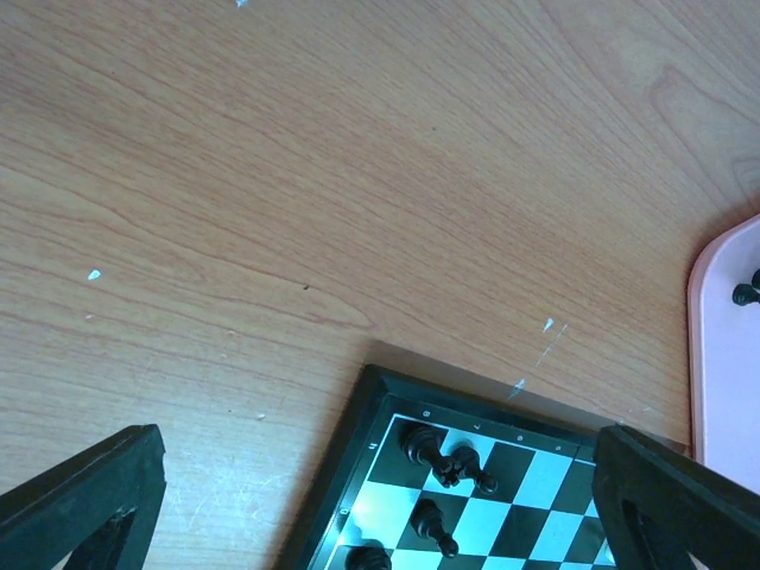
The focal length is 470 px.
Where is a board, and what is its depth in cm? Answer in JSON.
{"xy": [539, 523], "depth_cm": 26.1}
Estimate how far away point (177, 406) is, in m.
0.18
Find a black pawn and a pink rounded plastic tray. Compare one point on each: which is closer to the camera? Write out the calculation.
Black pawn: pixel (489, 483), depth: about 21.0 cm
Pink rounded plastic tray: pixel (724, 329), depth: about 32.1 cm
Compare the depths: 21.0 < 32.1
Closer to the camera: black pawn
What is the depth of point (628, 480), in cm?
8.1
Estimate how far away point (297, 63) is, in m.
0.17
